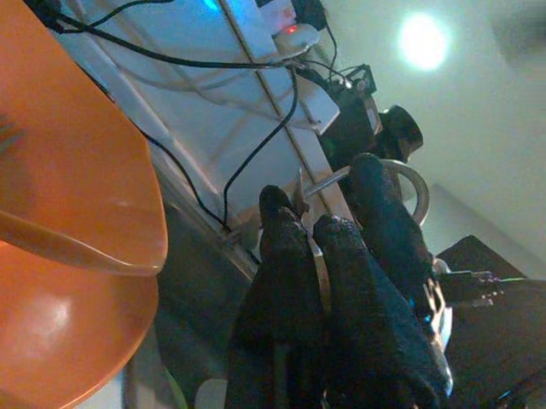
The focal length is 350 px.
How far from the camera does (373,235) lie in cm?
15.7

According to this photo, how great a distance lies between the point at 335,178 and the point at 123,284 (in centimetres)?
45.8

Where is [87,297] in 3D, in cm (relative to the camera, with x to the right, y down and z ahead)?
(-10.8, 5.2, 19.3)

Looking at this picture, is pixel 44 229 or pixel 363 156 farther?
pixel 363 156

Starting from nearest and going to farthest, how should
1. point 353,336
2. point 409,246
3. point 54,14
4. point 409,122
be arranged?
point 353,336
point 409,246
point 54,14
point 409,122

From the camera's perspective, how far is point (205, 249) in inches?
21.58

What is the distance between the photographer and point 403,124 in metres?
0.811

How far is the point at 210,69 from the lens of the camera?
47.3 centimetres

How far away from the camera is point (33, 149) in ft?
0.692

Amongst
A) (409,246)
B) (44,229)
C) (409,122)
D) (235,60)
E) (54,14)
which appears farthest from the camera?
(409,122)

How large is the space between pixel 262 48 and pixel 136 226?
1.163 ft

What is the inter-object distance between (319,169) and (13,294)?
53.6 cm

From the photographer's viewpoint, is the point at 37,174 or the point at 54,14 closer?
the point at 37,174

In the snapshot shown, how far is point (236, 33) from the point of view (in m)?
0.453

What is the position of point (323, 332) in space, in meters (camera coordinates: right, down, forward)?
(0.008, 0.023, 0.062)

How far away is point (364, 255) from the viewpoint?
7.3 cm

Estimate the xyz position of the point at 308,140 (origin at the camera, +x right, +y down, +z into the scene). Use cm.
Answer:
(5.3, -11.3, 59.2)

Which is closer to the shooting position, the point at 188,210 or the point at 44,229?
the point at 44,229

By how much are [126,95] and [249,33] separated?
0.608 ft

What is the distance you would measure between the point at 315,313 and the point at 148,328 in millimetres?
188

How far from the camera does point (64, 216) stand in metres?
0.202

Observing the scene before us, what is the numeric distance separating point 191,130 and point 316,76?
0.217 m

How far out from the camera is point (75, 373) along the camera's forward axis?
0.518 feet
